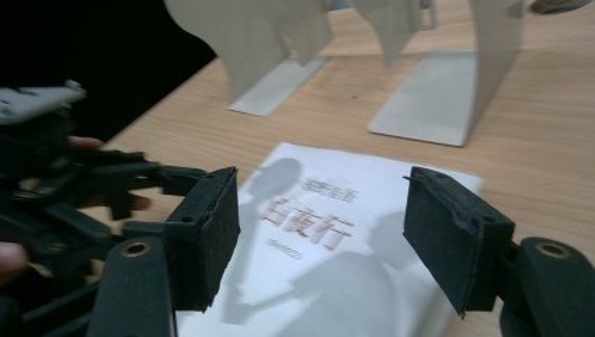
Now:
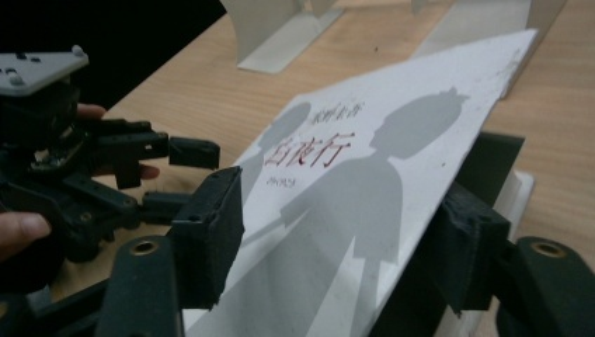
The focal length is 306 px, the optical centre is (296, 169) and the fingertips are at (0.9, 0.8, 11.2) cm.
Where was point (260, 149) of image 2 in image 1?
[252, 198]
